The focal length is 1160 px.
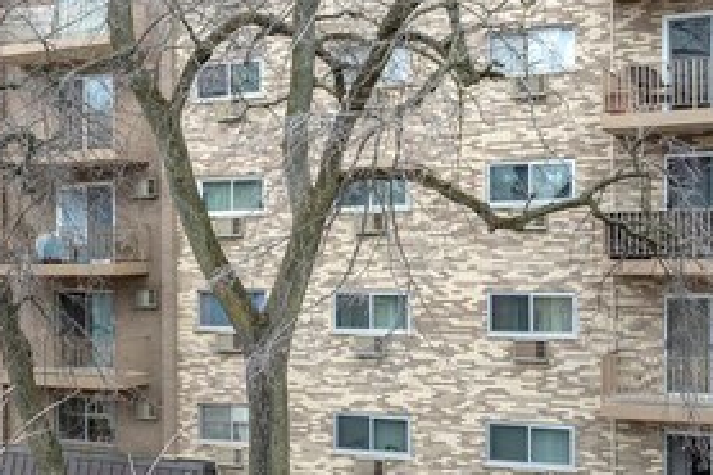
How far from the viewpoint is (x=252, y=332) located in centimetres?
1340

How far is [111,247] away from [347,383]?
5.11 m

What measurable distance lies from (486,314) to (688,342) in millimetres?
3007

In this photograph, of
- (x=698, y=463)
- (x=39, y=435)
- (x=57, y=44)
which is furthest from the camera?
(x=57, y=44)

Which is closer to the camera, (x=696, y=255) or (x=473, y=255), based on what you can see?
(x=696, y=255)

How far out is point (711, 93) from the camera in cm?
1708

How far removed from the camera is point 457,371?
1907 centimetres

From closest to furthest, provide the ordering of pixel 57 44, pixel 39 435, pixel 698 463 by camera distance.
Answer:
pixel 39 435
pixel 698 463
pixel 57 44

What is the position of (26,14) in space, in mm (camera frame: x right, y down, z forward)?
(-5503, -3753, 18888)

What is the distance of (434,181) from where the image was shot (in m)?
12.6

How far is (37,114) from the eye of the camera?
1684cm

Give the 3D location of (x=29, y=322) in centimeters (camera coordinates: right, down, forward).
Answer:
(-645, 168, 2224)

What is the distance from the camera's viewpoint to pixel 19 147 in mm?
15795

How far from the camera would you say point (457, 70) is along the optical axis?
11.9 metres

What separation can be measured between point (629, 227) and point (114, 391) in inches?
403

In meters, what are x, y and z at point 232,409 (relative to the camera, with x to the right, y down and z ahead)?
(-2.23, 3.08, 20.61)

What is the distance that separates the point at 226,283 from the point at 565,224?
275 inches

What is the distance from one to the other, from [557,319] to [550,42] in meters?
4.23

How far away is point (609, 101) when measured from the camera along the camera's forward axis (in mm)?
17434

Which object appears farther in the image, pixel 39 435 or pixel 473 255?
pixel 473 255

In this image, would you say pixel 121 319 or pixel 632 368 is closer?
pixel 632 368

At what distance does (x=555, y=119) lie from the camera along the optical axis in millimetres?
18351

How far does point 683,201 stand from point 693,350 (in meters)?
2.38
